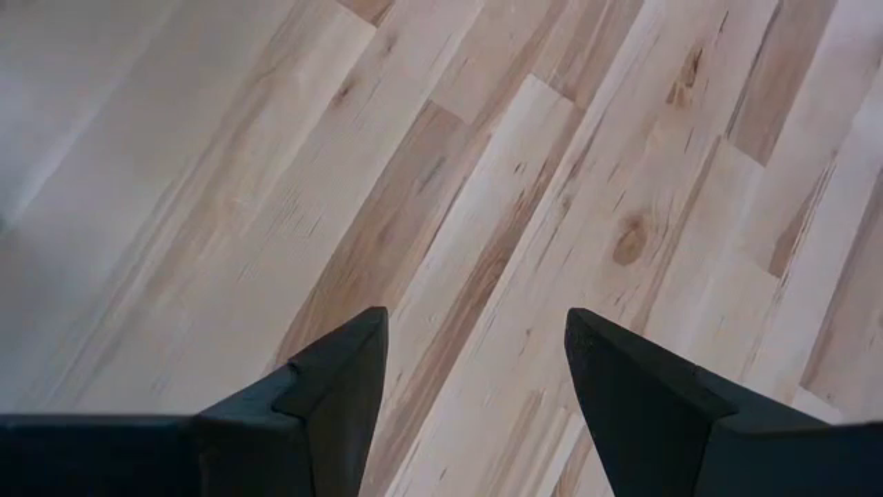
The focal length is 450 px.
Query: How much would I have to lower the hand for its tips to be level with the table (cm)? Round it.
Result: about 14 cm
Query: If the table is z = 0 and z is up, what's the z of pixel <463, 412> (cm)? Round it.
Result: about 0 cm
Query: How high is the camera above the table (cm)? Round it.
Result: about 24 cm
